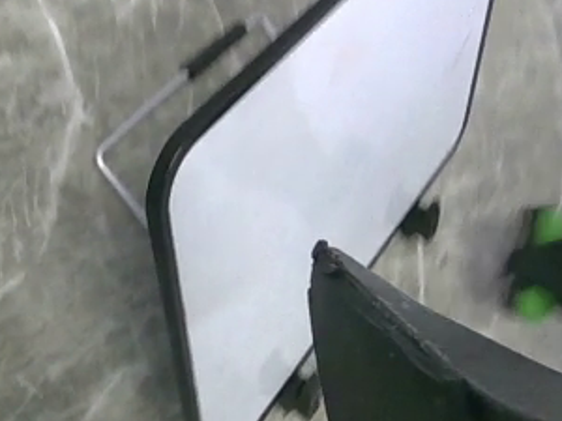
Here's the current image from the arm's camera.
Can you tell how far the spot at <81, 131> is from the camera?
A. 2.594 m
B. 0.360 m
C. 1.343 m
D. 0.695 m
B
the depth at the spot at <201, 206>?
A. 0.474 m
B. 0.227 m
B
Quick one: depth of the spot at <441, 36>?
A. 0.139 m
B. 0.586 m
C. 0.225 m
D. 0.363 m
D
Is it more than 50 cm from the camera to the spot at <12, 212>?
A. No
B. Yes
A
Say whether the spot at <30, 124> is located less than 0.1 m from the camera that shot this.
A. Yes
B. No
B
